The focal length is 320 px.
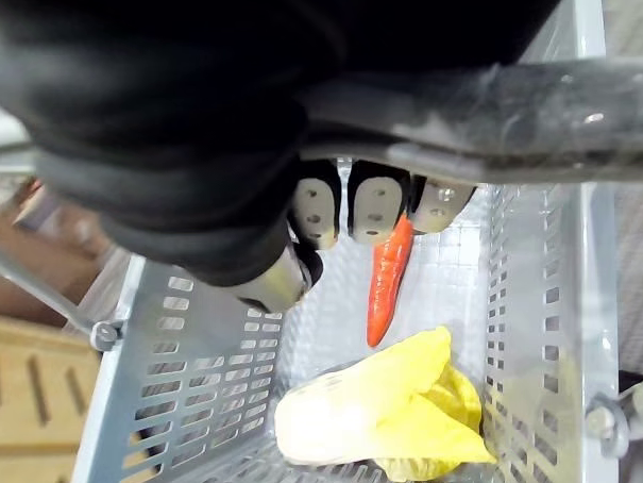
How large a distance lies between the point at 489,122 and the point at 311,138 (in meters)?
0.032

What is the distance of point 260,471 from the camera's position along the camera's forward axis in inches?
10.33

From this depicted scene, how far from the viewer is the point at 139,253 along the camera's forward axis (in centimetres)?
6.5

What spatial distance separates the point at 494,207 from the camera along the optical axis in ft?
0.975

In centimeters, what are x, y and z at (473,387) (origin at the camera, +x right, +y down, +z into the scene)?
(13.0, 12.5, 27.1)

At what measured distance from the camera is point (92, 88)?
1.63 inches

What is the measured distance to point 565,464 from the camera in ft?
0.406

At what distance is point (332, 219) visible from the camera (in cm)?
10.5

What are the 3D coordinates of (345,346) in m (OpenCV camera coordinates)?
(0.026, 0.113, 0.340)

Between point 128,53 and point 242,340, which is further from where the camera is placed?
point 242,340

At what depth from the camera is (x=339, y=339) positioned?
34.3cm

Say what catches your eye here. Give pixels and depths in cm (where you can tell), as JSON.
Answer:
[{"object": "orange carrot", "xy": [387, 285], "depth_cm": 32.5}, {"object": "pale yellow leafy vegetable", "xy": [378, 397]}]

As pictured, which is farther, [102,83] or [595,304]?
[595,304]

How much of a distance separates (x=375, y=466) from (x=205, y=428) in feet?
0.493

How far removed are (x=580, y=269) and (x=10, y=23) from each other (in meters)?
0.172

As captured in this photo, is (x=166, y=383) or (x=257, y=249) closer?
(x=257, y=249)

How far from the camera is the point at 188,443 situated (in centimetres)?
24.5

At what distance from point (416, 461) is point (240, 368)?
0.169 metres
